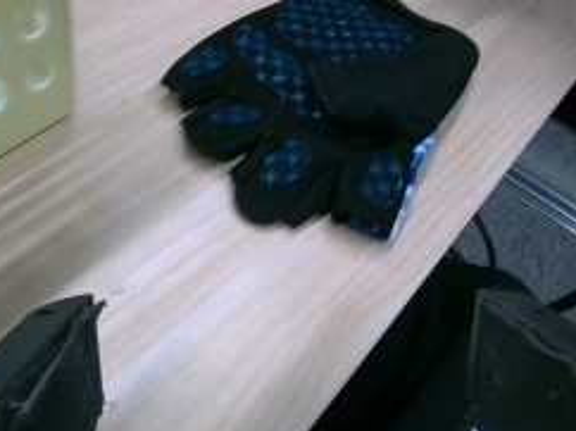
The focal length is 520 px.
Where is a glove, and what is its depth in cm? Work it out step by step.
Location: (320, 86)
Opposite edges: (193, 48), (423, 158)
Size in the image = sqrt((423 - 193)^2 + (158 - 48)^2) = 255 px
Physical size: about 8.4 cm
Depth = focal length * physical size / size in the image = 520 * 8.4 / 255 = 17.1 cm
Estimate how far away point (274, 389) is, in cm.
12.6
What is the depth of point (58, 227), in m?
0.14
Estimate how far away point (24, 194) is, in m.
0.14
